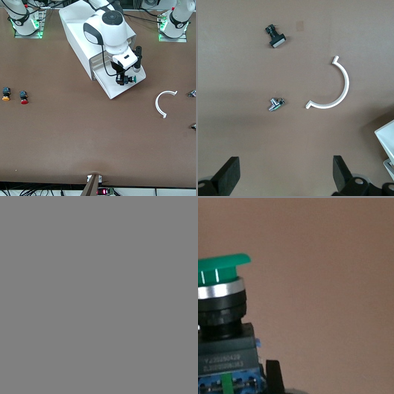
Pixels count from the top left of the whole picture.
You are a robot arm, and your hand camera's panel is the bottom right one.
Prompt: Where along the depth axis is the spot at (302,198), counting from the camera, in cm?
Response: The camera is 45cm from the spot at (302,198).

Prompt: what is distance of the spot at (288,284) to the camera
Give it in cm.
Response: Its depth is about 44cm.

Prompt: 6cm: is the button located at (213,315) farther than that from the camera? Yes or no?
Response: yes

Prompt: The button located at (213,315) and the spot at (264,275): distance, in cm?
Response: Somewhere around 30cm.

